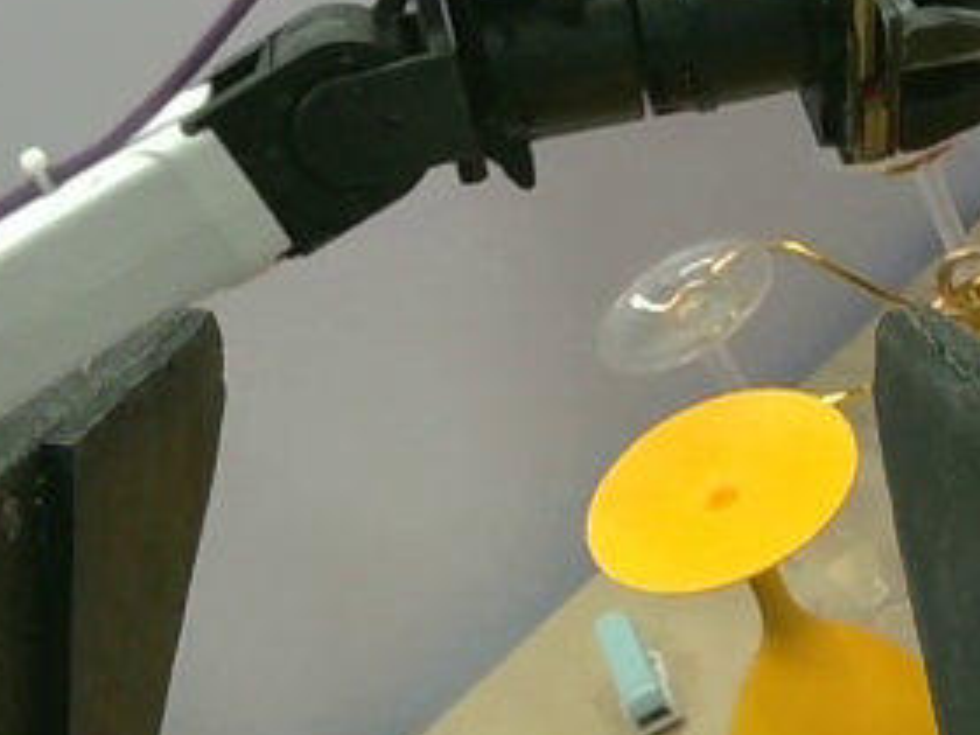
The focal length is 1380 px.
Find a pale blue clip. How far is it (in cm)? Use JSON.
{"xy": [642, 677], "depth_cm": 77.4}
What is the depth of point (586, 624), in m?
0.891
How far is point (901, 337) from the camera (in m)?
0.141
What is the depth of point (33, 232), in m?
0.422
